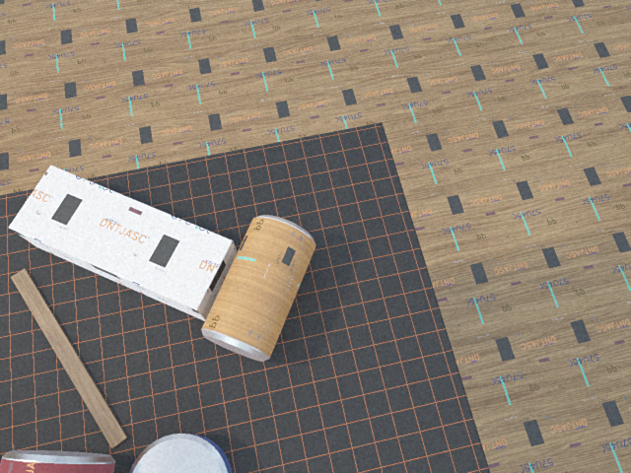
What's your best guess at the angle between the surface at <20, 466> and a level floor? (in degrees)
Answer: 16
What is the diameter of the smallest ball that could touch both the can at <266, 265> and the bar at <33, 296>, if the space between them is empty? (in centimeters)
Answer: 10.9
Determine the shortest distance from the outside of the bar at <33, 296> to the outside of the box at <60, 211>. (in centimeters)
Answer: 2.4
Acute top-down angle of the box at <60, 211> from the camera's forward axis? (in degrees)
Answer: 68
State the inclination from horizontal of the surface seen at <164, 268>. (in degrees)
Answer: 0
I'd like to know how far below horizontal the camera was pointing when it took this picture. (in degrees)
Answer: 70
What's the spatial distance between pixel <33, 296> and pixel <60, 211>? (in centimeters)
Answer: 9.4
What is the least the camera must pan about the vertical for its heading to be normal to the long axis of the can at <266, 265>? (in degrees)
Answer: 69
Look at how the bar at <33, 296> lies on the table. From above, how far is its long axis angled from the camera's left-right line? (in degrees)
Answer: 53
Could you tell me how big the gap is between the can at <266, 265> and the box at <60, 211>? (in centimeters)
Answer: 0.4
